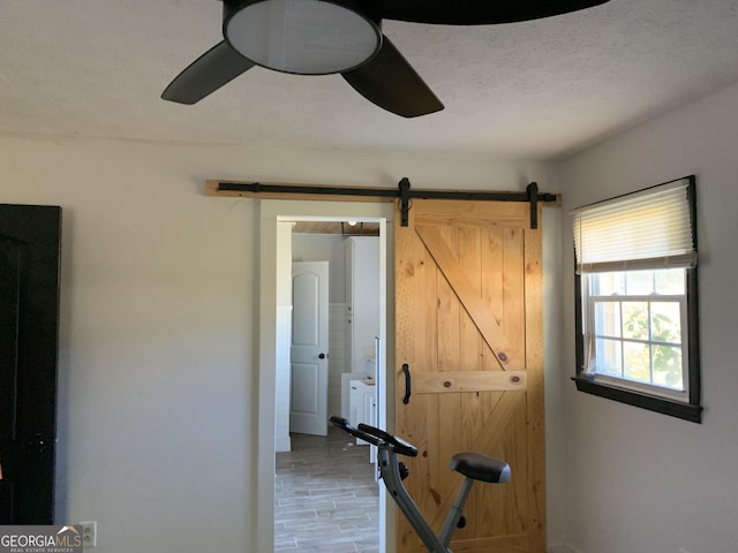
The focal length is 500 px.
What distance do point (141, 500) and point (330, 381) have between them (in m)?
3.53

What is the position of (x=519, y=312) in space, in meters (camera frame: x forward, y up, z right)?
(3.08, -0.22, 0.92)

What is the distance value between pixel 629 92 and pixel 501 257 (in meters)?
1.19

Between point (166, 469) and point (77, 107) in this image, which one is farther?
point (166, 469)

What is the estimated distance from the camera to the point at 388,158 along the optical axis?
119 inches

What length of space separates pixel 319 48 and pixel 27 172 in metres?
2.28

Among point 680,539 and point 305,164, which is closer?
point 680,539

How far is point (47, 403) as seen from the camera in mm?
2512

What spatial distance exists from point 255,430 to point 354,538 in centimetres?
112

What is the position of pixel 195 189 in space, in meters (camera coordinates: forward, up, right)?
(2.83, 0.49, -0.97)

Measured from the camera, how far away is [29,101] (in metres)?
2.22

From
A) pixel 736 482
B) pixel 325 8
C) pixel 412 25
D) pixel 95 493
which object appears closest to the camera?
pixel 325 8

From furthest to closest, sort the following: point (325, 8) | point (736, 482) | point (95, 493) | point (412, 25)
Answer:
point (95, 493) → point (736, 482) → point (412, 25) → point (325, 8)

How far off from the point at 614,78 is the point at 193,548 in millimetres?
3056

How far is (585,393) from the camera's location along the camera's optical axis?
2.95m

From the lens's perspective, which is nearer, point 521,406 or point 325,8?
point 325,8

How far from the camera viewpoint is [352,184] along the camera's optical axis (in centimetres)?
298

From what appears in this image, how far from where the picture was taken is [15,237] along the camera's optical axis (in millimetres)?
2510

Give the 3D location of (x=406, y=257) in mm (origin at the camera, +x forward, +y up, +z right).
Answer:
(2965, 112, 220)

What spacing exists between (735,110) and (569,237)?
1.19 m

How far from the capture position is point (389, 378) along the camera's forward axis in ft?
9.75

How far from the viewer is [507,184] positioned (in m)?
3.15

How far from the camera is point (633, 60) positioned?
182cm
